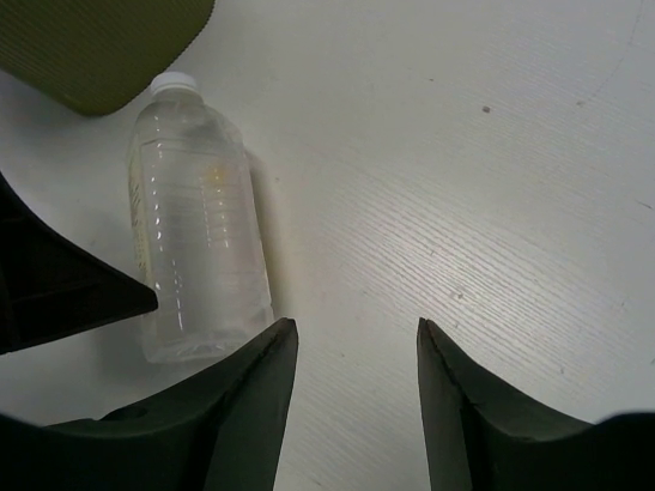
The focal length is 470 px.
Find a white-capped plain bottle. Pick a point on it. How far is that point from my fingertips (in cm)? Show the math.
Where the fingertips would meet: at (356, 330), depth ≈ 14.9 cm
White-capped plain bottle: at (193, 213), depth ≈ 33.7 cm
Ahead = object depth - fingertip depth = 33.7 - 14.9 = 18.8 cm
Right of the fingertips ≈ -12.6 cm
Down from the fingertips ≈ -6.3 cm
Total distance = √(ahead² + right² + down²) = √(18.8² + (-12.6)² + (-6.3)²) = 23.5 cm
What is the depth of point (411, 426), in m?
0.349
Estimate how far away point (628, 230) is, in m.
0.347
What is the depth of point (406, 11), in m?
0.421
